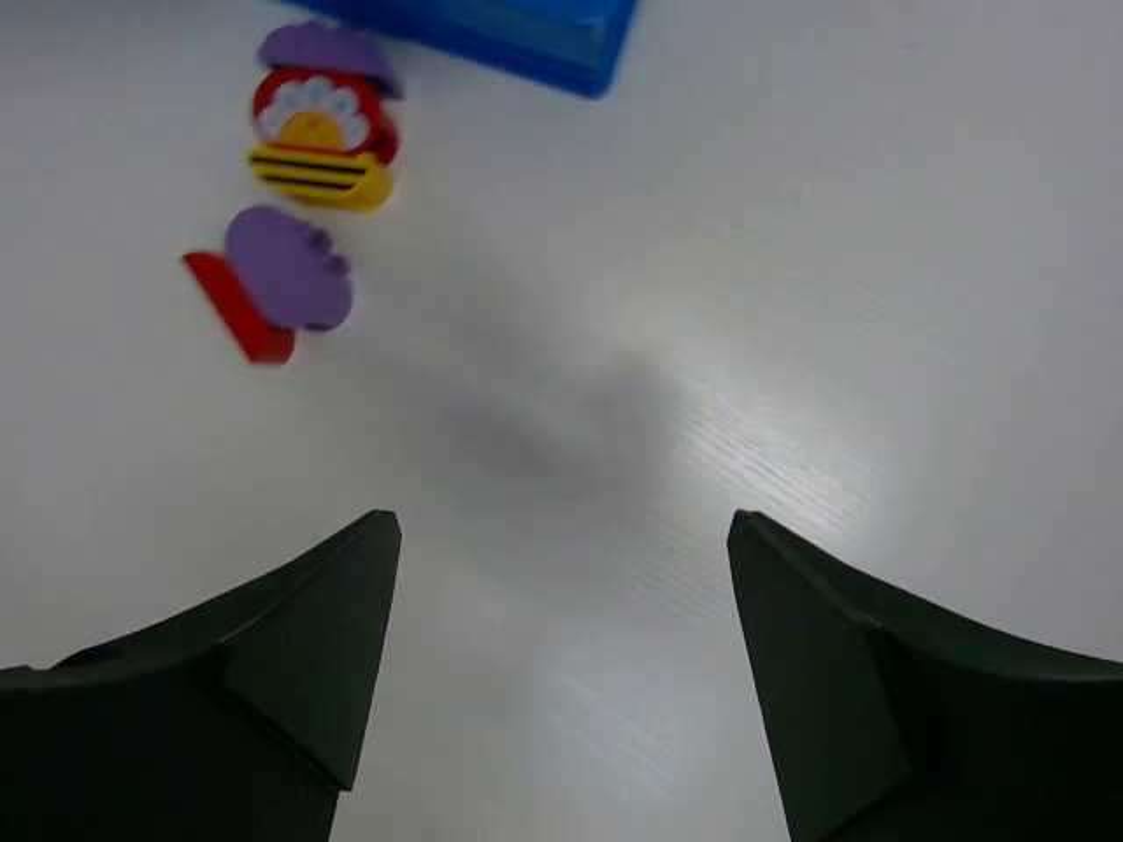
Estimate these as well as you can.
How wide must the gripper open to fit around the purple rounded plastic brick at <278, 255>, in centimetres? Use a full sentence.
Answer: Edge to edge, the purple rounded plastic brick at <278, 255> spans 4.6 centimetres.
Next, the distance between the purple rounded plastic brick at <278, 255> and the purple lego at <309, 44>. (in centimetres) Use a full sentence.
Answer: The vector from the purple rounded plastic brick at <278, 255> to the purple lego at <309, 44> has a length of 10.0 centimetres.
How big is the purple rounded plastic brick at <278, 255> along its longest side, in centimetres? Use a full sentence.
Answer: Tip to tip, the purple rounded plastic brick at <278, 255> measures about 6.7 centimetres.
